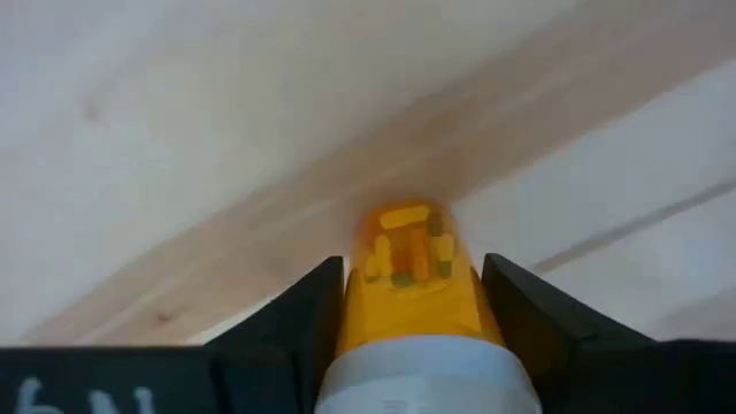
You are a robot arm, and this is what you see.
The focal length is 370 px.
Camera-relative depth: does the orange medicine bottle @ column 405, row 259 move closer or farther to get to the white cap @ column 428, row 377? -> Closer.
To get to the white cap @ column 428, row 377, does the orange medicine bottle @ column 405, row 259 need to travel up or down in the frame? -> Down.
